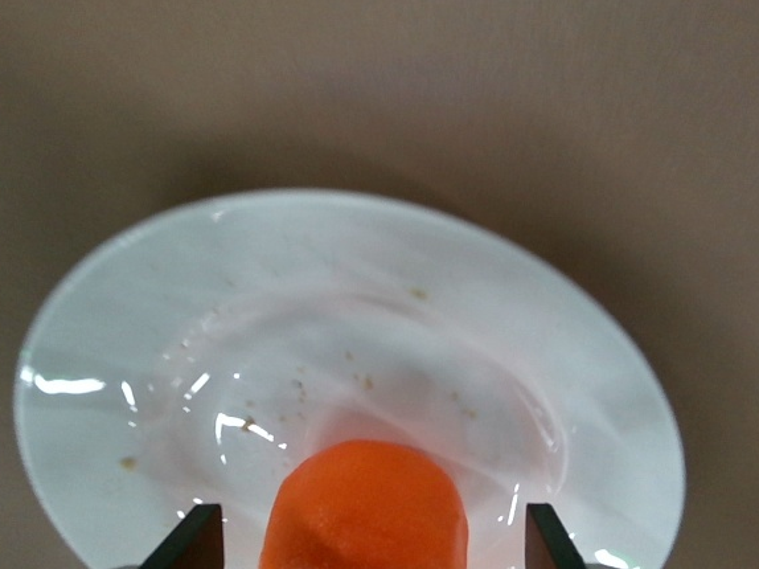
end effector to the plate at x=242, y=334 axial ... 1.6 cm.
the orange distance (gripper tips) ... 1.0 cm.
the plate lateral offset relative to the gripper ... 4.6 cm to the left.
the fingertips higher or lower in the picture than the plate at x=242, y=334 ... Lower.
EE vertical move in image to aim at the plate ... Up.
